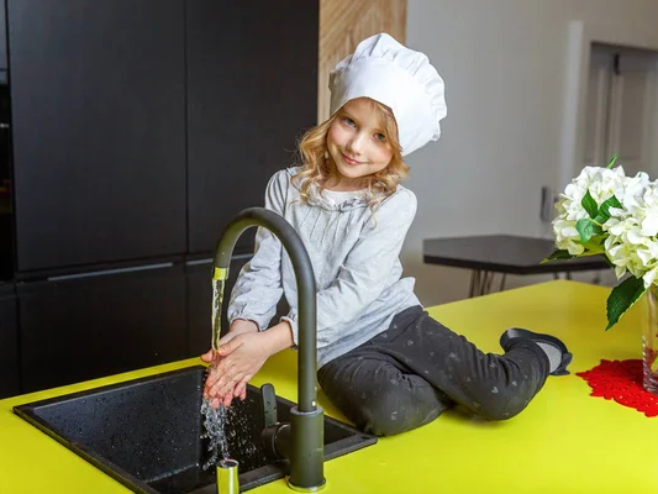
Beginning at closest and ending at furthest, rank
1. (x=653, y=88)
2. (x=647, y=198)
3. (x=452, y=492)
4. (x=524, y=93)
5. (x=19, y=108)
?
(x=452, y=492), (x=647, y=198), (x=19, y=108), (x=524, y=93), (x=653, y=88)

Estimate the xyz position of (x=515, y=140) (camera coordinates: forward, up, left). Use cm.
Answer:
(446, 60, -105)

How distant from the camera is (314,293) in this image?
874mm

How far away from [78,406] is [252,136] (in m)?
1.48

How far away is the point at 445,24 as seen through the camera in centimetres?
389

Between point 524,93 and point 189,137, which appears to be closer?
point 189,137

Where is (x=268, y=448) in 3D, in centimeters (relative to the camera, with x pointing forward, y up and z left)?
(108, -27, 8)

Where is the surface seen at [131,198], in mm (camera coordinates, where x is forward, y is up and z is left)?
(2295, 140, 568)

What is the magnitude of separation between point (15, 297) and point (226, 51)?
0.96 m

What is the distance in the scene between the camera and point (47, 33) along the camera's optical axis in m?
2.08

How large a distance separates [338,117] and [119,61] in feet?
3.66

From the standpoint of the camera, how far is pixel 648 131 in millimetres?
5849

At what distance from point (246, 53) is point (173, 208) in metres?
0.54

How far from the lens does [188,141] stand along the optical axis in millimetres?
2393

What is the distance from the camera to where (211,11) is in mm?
2396

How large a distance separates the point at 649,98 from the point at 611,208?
503 cm

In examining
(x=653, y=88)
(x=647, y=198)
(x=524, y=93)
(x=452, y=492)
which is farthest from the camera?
(x=653, y=88)

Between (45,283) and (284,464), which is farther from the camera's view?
(45,283)

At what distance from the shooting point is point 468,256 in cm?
311

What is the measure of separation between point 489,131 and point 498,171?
0.80 feet

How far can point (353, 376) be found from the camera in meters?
1.23

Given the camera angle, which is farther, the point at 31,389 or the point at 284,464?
the point at 31,389

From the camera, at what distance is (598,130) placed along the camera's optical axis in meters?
5.39
